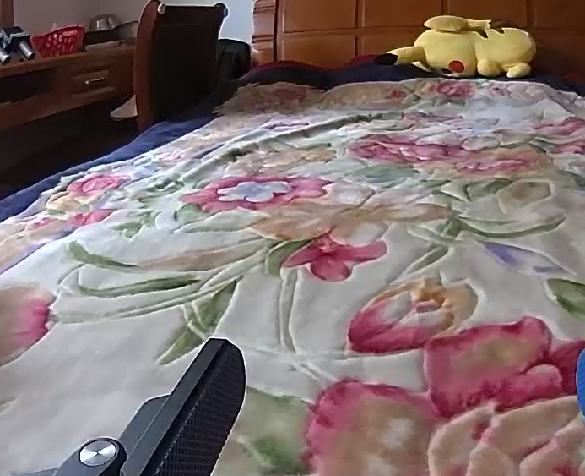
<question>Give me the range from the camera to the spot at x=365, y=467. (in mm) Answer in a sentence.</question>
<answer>I'd say 253 mm.</answer>
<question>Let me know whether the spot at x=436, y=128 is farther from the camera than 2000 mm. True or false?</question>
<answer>False.</answer>
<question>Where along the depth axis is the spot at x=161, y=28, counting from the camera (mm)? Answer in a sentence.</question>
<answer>It's 1265 mm away.</answer>
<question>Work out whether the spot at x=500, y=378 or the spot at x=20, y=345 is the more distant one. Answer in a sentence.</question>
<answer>The spot at x=20, y=345 is further.</answer>
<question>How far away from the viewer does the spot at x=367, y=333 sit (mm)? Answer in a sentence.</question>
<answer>I'd estimate 375 mm.</answer>
